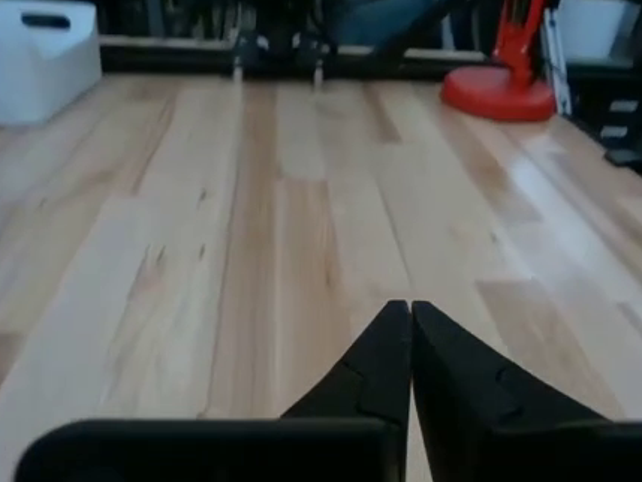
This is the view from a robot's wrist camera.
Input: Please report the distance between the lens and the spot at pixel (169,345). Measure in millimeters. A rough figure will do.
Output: 271 mm.
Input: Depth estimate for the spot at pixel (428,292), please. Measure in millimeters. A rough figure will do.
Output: 310 mm.
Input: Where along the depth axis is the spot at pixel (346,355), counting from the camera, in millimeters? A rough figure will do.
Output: 78 mm.
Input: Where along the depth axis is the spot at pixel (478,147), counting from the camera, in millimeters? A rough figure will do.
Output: 506 mm.
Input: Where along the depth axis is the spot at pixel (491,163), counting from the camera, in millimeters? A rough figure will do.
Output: 472 mm.
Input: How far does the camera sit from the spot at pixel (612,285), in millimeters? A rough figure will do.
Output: 321 mm.
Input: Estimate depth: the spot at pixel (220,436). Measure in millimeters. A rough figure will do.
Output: 36 mm.
